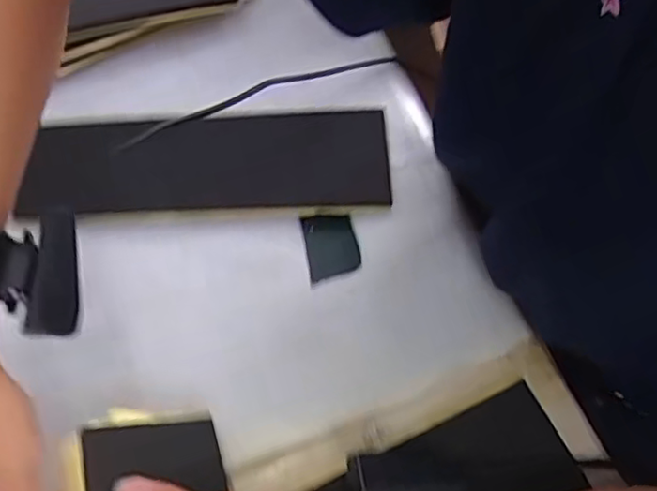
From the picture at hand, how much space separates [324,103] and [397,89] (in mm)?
64

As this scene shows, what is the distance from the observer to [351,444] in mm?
431

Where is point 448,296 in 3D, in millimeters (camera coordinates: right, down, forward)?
(88, 38, 472)

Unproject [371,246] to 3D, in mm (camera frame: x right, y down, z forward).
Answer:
(33, 1, 489)

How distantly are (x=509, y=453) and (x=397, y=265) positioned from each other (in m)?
0.152

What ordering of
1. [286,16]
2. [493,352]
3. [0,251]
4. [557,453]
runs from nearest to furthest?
[0,251]
[557,453]
[493,352]
[286,16]

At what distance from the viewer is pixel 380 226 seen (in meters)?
0.498

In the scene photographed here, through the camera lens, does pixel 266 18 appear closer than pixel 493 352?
No

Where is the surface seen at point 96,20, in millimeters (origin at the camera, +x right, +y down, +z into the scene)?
(-202, -196, 557)

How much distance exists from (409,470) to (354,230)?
18.0 cm

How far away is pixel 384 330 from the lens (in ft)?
1.525

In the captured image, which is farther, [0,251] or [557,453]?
[557,453]

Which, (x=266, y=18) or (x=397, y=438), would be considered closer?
(x=397, y=438)

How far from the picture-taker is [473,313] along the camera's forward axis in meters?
0.466

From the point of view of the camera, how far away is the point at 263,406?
43.5 centimetres

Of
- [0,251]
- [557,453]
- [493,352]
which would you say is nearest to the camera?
[0,251]

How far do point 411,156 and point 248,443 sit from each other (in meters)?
0.260

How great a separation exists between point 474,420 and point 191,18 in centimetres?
42.1

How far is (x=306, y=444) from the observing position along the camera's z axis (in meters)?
0.428

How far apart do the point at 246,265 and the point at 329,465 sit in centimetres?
15.3

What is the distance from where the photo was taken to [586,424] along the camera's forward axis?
443mm

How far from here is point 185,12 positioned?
0.580m

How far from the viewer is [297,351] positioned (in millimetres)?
455
